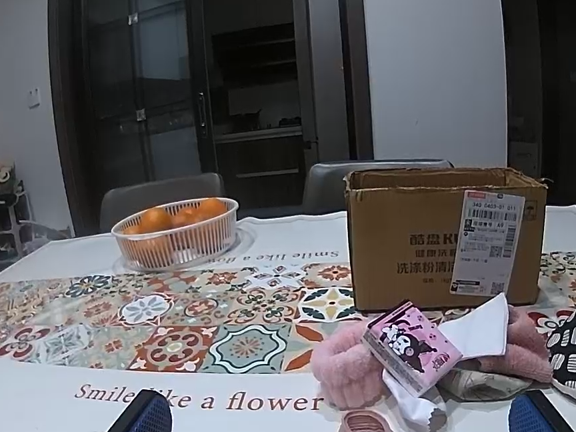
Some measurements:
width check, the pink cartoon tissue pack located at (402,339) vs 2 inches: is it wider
Yes

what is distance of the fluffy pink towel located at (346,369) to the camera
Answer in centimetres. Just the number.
32.2

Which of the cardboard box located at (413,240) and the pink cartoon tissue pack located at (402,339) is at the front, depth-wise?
pink cartoon tissue pack

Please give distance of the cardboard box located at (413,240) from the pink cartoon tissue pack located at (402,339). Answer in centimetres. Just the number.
15.9

